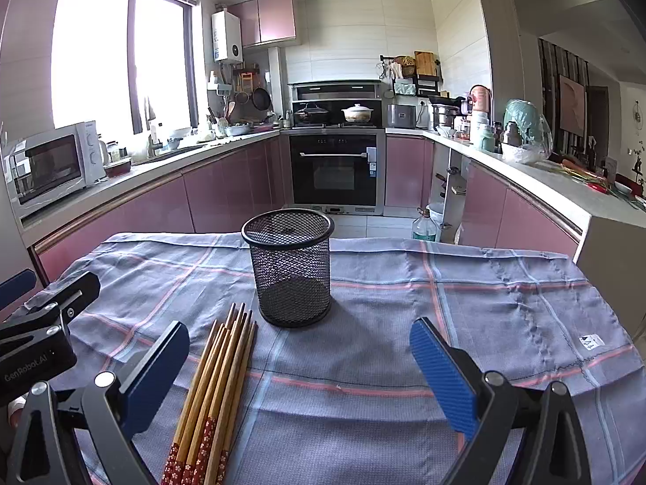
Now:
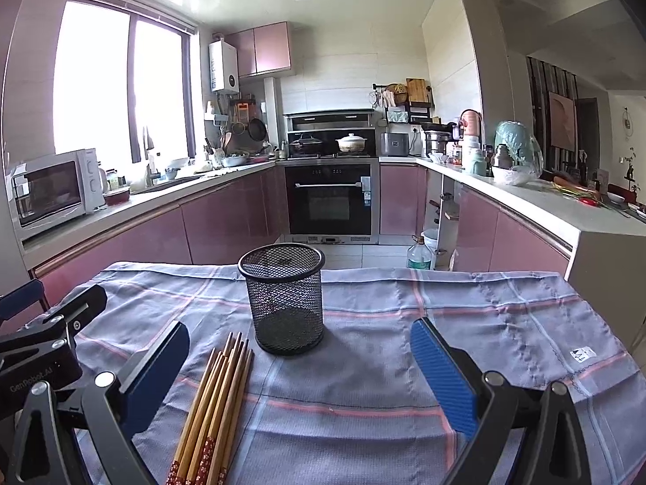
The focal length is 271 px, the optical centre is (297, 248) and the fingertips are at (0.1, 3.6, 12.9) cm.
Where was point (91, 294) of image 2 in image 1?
[84, 282]
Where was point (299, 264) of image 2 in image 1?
[306, 231]
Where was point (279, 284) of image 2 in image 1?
[285, 252]
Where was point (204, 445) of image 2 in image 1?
[204, 426]
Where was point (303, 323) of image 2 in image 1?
[310, 294]
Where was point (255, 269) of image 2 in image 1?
[260, 236]
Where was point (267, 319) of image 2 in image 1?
[271, 289]
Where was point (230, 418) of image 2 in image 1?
[232, 396]
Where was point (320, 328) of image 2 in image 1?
[327, 299]
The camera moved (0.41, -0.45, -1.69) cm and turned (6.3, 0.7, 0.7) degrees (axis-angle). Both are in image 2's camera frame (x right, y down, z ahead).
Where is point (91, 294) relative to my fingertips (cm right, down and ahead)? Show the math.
Same point in image 1: (84, 282)
Lens distortion: too large to triangulate
Depth by eye ≈ 13.3 cm
Right of the camera ≈ -13.1 cm
Down from the camera ≈ 2.9 cm
From the fingertips = (right, down, depth) - fingertips = (-13.1, 2.9, 13.3) - (0.1, 3.6, 12.9) = (-13.2, -0.7, 0.4) cm
Is that point where the fingertips would close? no
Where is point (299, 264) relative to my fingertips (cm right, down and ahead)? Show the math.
Same point in image 1: (306, 231)
Lens distortion: small
With the camera's turn undone = (306, 231) rotated by (-6.3, -0.7, -0.7) degrees = (303, 261)
Shift in x = 303 - 299 = 4 px, too small to triangulate
Depth by eye ≈ 30.9 cm
Right of the camera = (x - centre x) × depth / focal length = (299 - 297) × 30.9 / 271 = 0.2 cm
Down from the camera = (y - centre y) × depth / focal length = (264 - 248) × 30.9 / 271 = 1.8 cm
From the fingertips = (right, down, depth) - fingertips = (0.2, 1.8, 30.9) - (0.1, 3.6, 12.9) = (0.1, -1.8, 18.0) cm
Is that point where the fingertips would close? no
